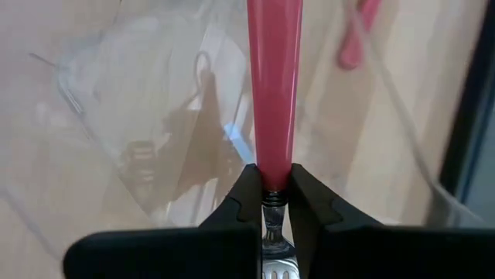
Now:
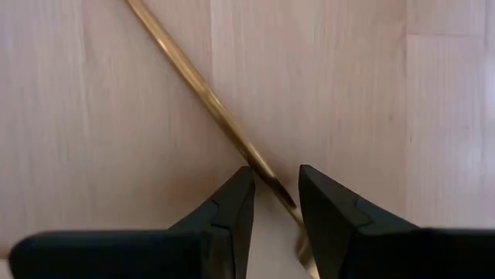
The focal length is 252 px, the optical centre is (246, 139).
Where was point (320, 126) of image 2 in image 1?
out of view
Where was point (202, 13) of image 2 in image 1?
out of view
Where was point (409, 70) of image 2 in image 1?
out of view
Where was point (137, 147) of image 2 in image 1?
out of view
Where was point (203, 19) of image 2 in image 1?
out of view
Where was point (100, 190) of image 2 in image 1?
out of view
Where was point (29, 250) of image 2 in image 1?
on the gripper
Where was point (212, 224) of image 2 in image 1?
on the gripper
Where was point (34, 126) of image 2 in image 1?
out of view
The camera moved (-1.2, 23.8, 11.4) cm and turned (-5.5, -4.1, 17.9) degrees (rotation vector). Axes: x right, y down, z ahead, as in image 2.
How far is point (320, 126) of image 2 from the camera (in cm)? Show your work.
In image 1: out of view, so can't triangulate
Depth by eye: about 10.1 cm
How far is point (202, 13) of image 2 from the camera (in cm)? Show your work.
In image 1: out of view, so can't triangulate
Depth by eye: about 9.2 cm
